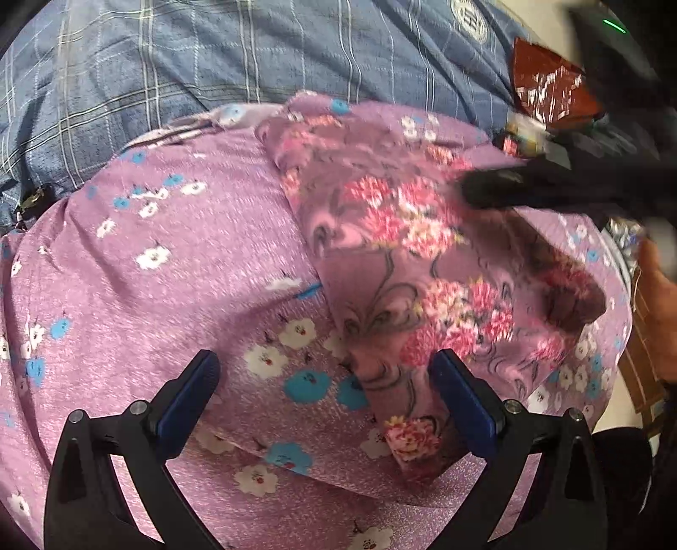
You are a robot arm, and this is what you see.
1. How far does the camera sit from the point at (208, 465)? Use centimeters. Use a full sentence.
The z-distance from the camera to the point at (208, 465) is 8.7 centimetres.
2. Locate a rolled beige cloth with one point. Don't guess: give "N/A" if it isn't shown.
N/A
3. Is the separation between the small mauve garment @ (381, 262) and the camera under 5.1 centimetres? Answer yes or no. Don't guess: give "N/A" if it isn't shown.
No.
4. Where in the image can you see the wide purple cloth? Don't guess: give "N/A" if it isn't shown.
(169, 296)
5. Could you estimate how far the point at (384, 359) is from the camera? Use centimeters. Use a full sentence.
In camera coordinates, the point at (384, 359) has a depth of 11.0 centimetres.
